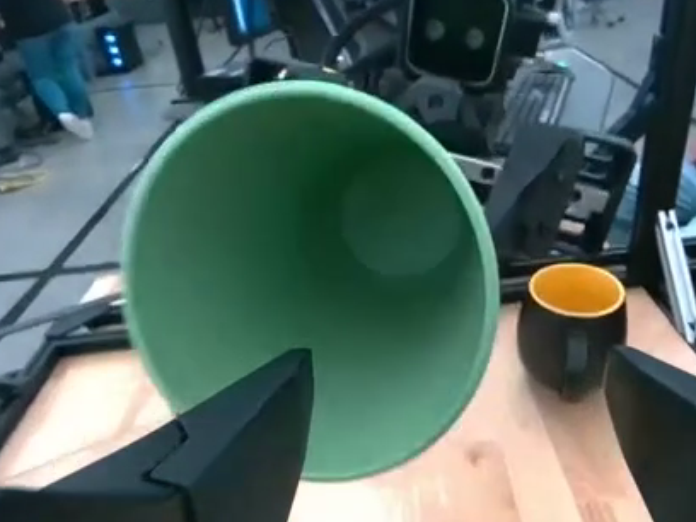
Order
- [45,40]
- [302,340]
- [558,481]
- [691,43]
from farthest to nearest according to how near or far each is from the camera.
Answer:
[45,40]
[691,43]
[558,481]
[302,340]

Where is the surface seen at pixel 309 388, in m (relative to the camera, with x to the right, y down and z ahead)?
(-0.007, 0.024, 0.103)

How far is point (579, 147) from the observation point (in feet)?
0.73

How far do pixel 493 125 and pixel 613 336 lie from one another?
312 millimetres

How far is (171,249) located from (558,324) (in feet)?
1.34

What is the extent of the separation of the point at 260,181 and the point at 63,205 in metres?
3.72

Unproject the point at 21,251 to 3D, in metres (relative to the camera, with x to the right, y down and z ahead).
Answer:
(-1.674, -0.045, 3.045)

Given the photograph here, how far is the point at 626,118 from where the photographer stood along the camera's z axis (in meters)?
0.57

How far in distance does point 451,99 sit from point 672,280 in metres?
0.48

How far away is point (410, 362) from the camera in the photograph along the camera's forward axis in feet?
0.53

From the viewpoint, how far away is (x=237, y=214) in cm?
16.2

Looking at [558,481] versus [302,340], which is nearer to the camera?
[302,340]

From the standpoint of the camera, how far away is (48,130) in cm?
447.9

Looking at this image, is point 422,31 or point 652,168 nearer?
point 422,31

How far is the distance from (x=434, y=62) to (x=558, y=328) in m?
0.30

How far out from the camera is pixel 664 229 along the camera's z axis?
0.61 meters

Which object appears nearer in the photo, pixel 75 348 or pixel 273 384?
pixel 273 384

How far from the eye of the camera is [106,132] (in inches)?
181.57

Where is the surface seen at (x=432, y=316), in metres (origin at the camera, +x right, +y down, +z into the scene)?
(0.028, 0.018, 0.177)

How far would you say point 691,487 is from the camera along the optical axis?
0.241ft

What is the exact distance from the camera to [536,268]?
0.69 m

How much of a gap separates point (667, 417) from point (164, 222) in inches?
4.52

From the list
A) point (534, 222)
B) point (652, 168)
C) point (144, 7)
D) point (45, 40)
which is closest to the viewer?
point (534, 222)
